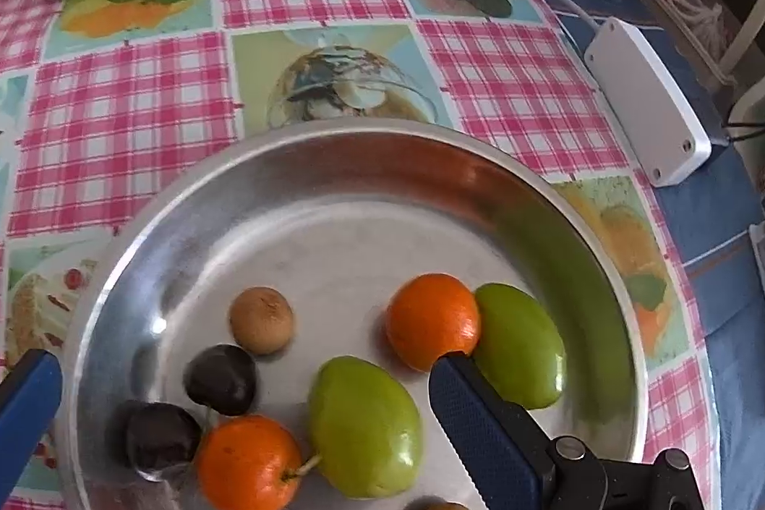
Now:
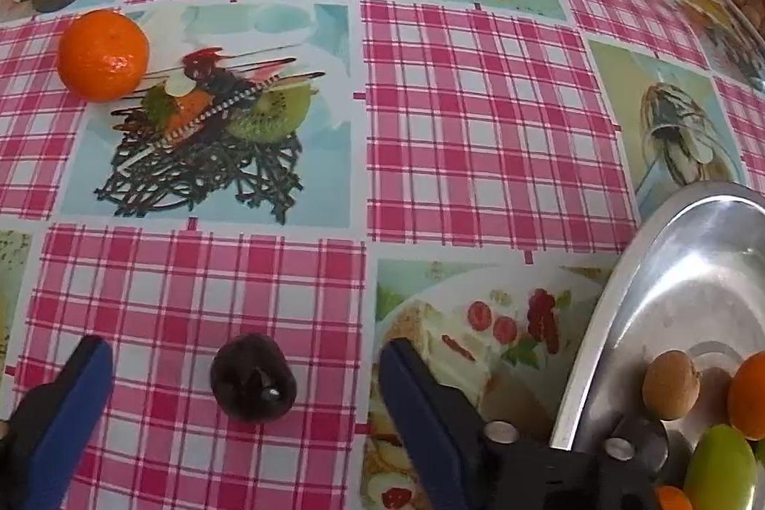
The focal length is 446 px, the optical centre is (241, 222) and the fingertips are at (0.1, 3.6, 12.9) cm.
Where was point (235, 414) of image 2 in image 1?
out of view
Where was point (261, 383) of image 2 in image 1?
out of view
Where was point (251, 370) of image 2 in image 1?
out of view
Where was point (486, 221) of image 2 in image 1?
[86, 210]
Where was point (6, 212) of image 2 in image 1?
out of view
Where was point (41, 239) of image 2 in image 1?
out of view
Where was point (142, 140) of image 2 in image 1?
out of view
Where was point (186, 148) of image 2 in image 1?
out of view
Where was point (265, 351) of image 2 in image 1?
out of view
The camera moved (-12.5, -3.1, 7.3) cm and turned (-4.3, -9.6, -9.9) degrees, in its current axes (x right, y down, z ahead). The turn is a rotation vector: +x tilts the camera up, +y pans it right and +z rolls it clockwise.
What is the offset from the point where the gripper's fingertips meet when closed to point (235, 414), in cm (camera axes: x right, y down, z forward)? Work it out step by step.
Match in image 1: out of view, so can't triangulate
Estimated depth ≈ 11.9 cm
Right of the camera ≈ -0.2 cm
Down from the camera ≈ 5.5 cm
Offset = (right, down, depth) − fingertips = (-0.2, 5.5, 11.9) − (0.1, 3.6, 12.9) = (-0.3, 1.9, -1.0) cm
Is that point where the fingertips would close? maybe
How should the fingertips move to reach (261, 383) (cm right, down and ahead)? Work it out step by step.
Match in image 1: out of view, so can't triangulate
Estimated depth ≈ 11.4 cm
Right of the camera ≈ 0.5 cm
Down from the camera ≈ 4.3 cm
Offset = (right, down, depth) − fingertips = (0.5, 4.3, 11.4) − (0.1, 3.6, 12.9) = (0.4, 0.7, -1.5) cm
Is that point where the fingertips would close? yes
